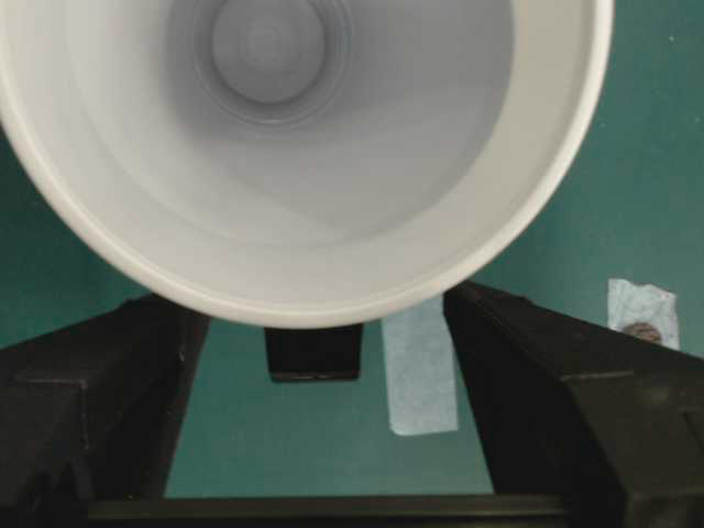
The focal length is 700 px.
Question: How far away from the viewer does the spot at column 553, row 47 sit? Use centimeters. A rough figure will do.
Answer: 10

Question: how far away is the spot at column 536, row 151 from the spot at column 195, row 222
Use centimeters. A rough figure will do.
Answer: 5

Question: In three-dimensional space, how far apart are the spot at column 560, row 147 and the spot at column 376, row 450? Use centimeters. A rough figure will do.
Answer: 12

